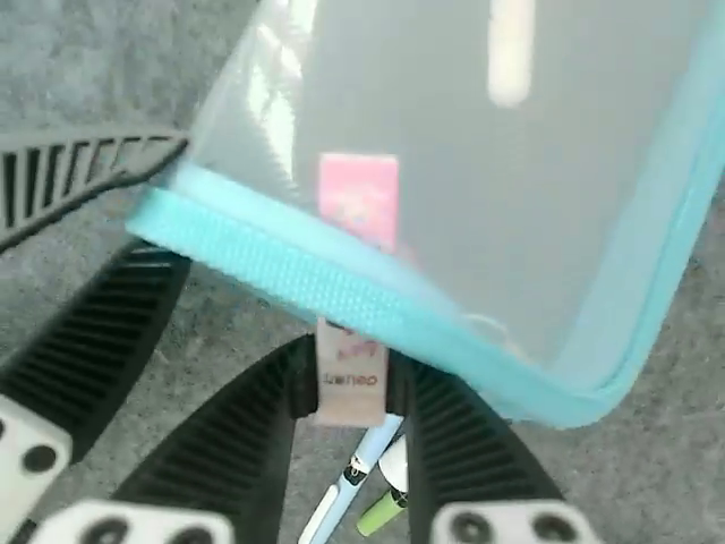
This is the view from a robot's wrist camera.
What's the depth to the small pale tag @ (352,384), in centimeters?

12.3

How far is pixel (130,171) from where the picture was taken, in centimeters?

12.0

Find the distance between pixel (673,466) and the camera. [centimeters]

24.5

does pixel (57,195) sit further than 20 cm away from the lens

No.

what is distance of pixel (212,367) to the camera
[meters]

0.223

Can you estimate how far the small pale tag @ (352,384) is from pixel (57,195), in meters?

0.077

